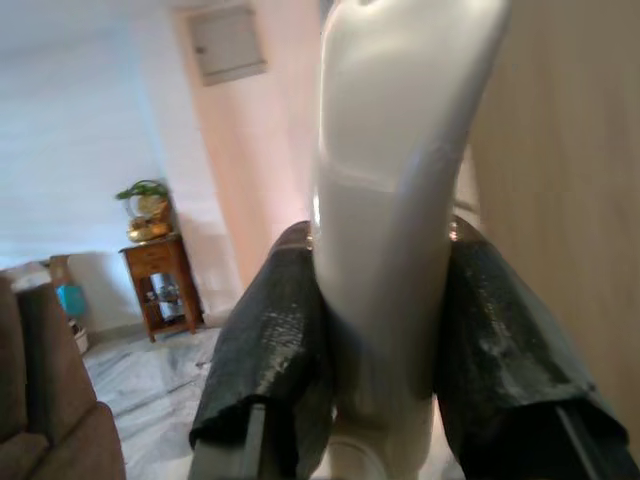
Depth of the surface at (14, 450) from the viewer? Maybe 82.6 cm.
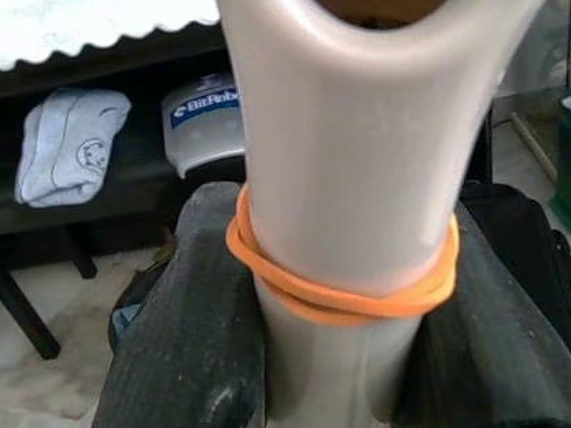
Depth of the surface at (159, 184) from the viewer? Maybe 89.5 cm.
